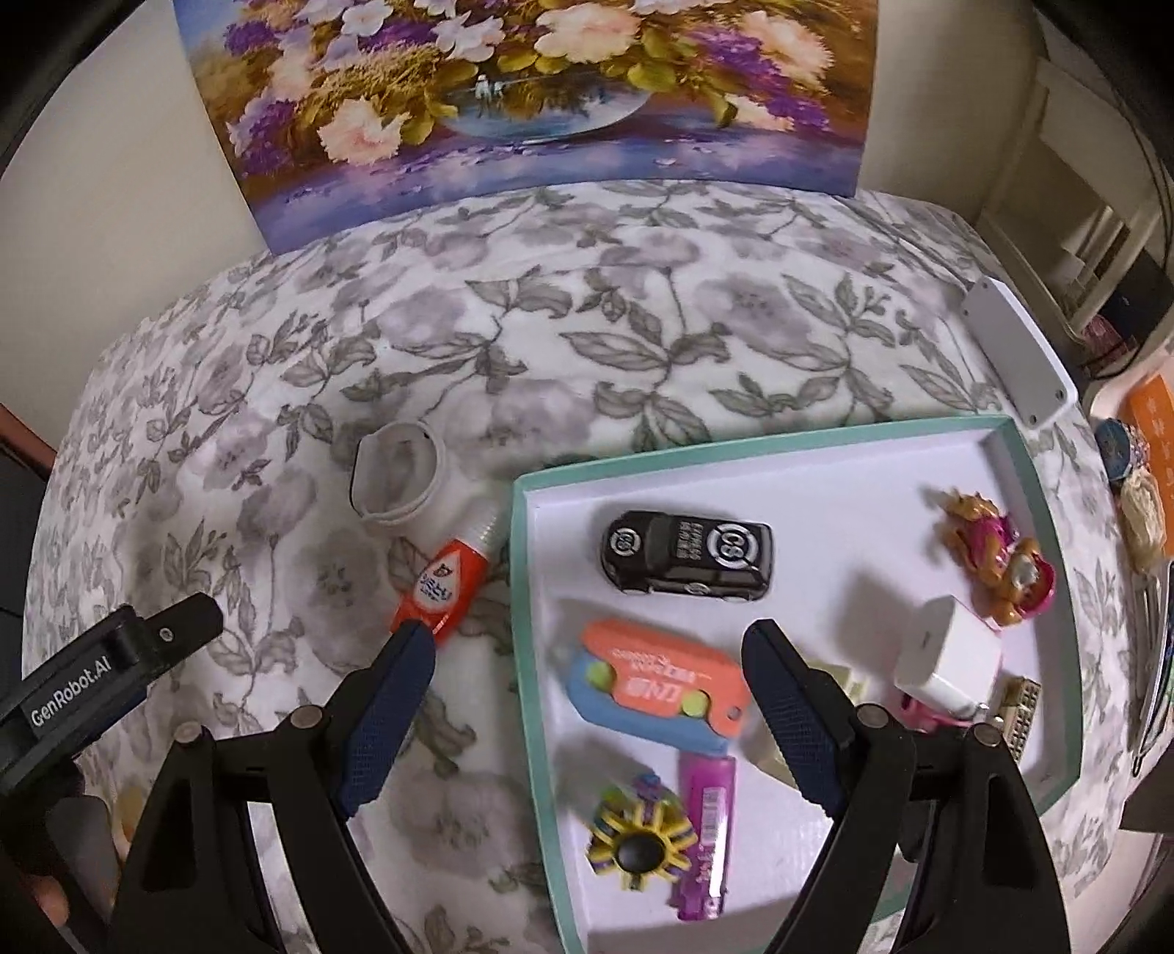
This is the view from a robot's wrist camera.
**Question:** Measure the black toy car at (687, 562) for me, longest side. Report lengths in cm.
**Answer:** 7.0

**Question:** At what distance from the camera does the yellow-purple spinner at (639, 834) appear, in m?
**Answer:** 0.120

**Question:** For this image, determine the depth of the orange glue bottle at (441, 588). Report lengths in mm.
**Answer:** 182

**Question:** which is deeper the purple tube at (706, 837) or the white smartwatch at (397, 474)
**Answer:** white smartwatch

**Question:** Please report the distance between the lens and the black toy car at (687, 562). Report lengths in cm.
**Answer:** 16.6

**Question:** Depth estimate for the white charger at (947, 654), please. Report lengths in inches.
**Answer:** 4.9

